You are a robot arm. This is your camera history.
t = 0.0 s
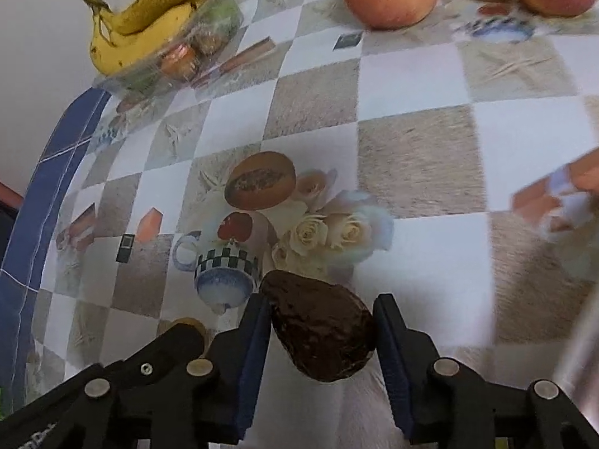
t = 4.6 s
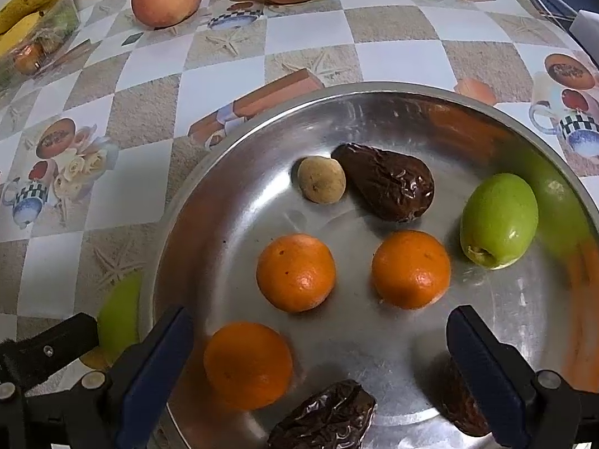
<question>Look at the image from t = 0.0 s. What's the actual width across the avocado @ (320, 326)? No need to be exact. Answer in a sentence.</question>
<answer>It measures about 0.03 m.</answer>
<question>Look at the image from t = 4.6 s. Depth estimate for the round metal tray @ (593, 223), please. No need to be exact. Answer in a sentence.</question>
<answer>I'd estimate 0.13 m.</answer>
